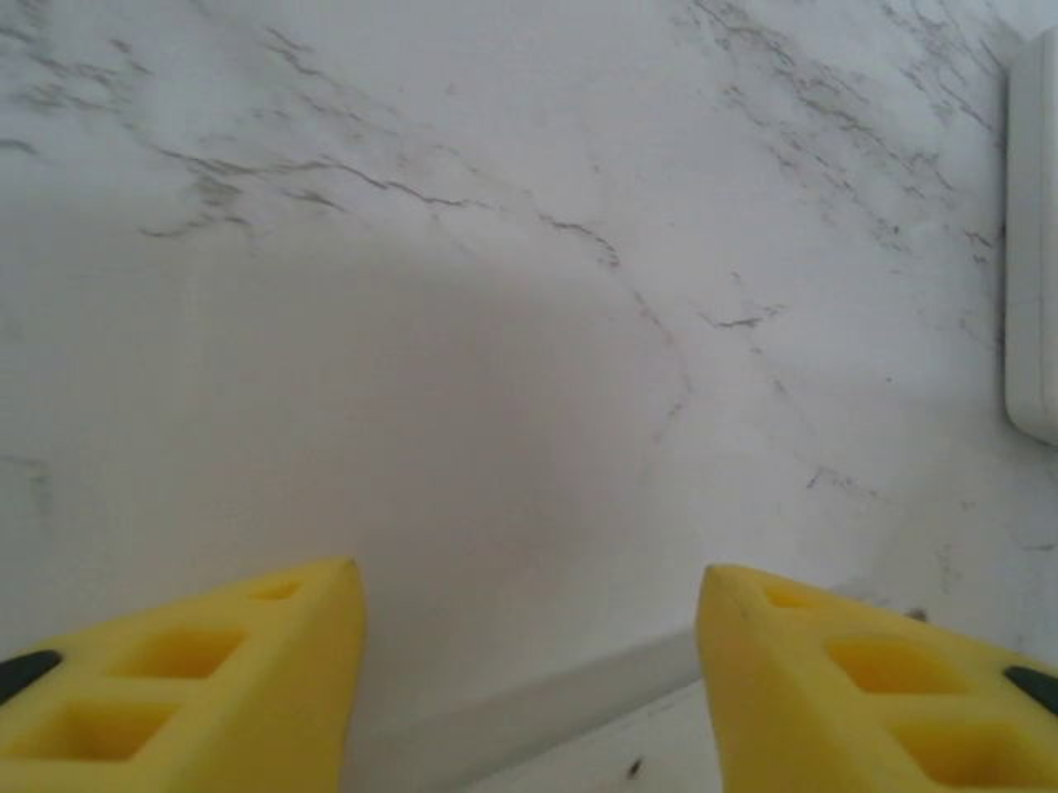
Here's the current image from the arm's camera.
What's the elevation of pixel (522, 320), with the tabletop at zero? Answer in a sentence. Measured up from the tabletop, pixel (522, 320) is at 0.0 cm.
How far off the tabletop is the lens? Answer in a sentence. The camera is 10.0 cm above the tabletop.
